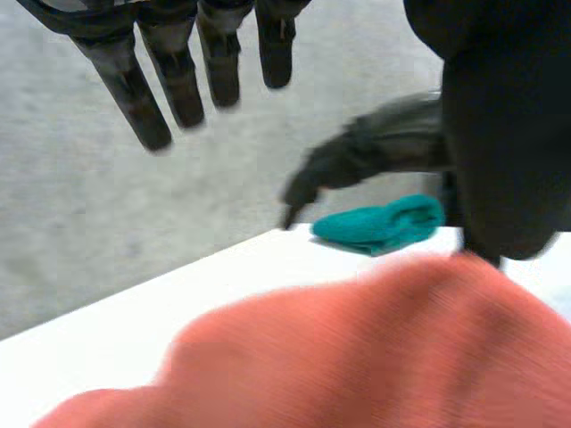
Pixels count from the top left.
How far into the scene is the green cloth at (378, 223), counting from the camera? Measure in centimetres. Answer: The green cloth at (378, 223) sits about 60.0 cm away.
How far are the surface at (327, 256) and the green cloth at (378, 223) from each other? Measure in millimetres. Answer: Somewhere around 113 mm.
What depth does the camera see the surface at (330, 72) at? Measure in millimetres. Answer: Roughly 1129 mm from the viewpoint.
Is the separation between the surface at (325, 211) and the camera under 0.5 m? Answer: no
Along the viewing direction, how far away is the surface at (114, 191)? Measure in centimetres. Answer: About 66.8 cm.
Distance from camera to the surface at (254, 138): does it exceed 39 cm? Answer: yes
